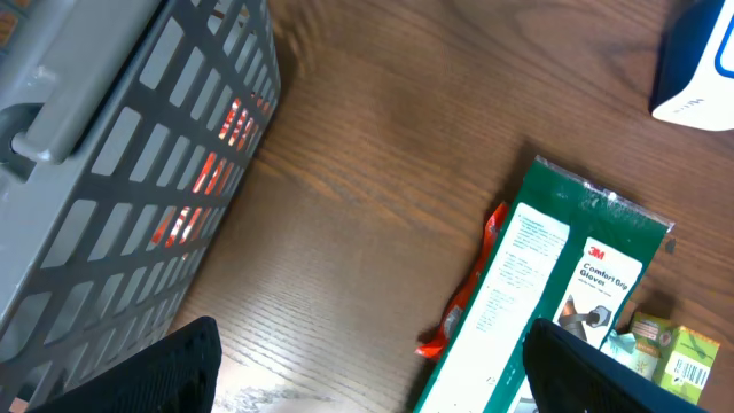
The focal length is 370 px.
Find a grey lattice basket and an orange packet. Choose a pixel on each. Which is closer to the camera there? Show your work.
Grey lattice basket: pixel (110, 213), depth ~ 15.0 cm
Orange packet: pixel (431, 349), depth ~ 36.0 cm
Depths: 15.0 < 36.0
Closer to the camera: grey lattice basket
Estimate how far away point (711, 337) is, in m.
0.380
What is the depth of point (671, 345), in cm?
32.6
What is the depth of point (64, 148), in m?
0.093
